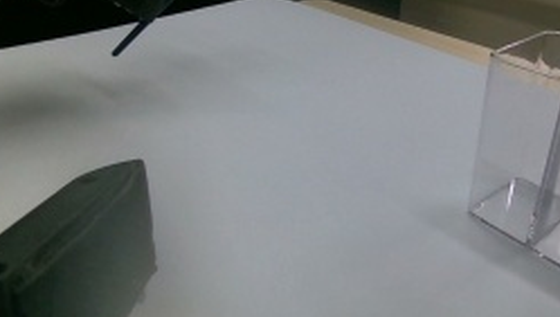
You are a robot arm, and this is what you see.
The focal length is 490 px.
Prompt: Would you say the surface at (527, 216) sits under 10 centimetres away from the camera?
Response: No.

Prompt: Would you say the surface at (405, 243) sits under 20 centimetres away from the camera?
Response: No.

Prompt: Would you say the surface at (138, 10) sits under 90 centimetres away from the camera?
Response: Yes.

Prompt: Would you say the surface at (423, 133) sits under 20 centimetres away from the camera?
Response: No.

